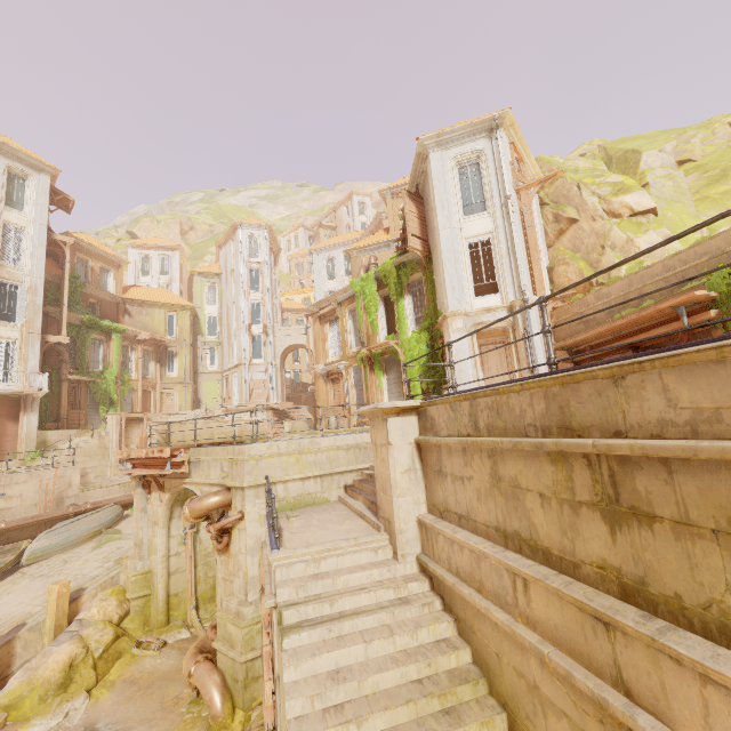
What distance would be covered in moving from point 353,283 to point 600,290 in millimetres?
13159

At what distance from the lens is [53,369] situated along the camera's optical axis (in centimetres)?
2648

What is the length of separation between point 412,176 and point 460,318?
892cm

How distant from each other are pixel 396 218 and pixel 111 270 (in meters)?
28.6

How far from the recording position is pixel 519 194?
16250 millimetres

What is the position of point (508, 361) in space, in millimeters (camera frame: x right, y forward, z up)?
(6747, 17203, 188)

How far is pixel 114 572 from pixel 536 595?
16.1 meters

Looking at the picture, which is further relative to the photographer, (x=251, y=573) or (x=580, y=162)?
(x=580, y=162)

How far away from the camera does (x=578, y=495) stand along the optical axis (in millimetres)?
3680

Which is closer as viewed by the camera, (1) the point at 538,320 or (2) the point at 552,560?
(2) the point at 552,560

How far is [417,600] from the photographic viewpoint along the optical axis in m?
6.04

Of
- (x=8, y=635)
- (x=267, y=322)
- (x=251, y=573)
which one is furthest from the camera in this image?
(x=267, y=322)

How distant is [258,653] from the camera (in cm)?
895

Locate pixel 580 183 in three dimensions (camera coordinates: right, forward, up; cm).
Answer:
(1100, 1867, 931)

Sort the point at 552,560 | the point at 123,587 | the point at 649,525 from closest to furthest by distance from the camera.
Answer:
the point at 649,525
the point at 552,560
the point at 123,587

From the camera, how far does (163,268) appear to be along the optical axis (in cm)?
4788

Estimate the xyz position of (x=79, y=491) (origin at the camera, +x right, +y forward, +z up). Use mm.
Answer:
(-15815, 20203, -6976)

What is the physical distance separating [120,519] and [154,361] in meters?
19.9

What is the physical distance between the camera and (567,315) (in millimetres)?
15664

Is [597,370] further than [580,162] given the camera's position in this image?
No

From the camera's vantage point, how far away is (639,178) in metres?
19.5

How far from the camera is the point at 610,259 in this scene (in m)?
16.4

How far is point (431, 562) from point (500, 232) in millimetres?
13799
